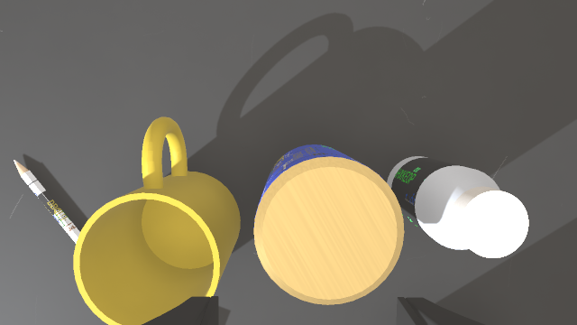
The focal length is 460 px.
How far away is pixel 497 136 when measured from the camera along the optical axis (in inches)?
12.44

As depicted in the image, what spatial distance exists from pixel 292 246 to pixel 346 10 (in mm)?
181

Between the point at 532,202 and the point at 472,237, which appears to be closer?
the point at 472,237

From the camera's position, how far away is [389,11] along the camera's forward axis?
30.9 cm

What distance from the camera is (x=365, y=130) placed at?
0.315m

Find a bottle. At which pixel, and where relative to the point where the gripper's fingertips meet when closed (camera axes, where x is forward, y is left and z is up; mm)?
(459, 207), offset (56, -70, 32)

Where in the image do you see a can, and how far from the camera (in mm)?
[327,227], 197 mm

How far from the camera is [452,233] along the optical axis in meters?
0.218

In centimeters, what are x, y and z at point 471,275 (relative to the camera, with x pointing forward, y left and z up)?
(32.4, -12.9, -8.0)

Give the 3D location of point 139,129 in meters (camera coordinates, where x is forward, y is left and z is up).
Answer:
(0.315, 0.102, 0.023)

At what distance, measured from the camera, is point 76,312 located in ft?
1.068

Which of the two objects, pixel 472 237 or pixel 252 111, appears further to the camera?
pixel 252 111

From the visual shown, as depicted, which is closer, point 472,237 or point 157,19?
point 472,237

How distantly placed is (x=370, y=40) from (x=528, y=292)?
0.688ft

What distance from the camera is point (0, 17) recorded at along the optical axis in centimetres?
30.8

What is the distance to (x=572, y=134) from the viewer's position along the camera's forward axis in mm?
316

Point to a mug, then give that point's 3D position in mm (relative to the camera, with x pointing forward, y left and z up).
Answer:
(157, 237), at (317, 91, -52)

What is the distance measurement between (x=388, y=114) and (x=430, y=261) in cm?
10.8

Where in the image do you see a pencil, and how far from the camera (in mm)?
[48,201], 312 mm

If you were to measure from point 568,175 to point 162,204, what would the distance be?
0.281 m

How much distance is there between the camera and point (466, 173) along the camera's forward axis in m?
0.228
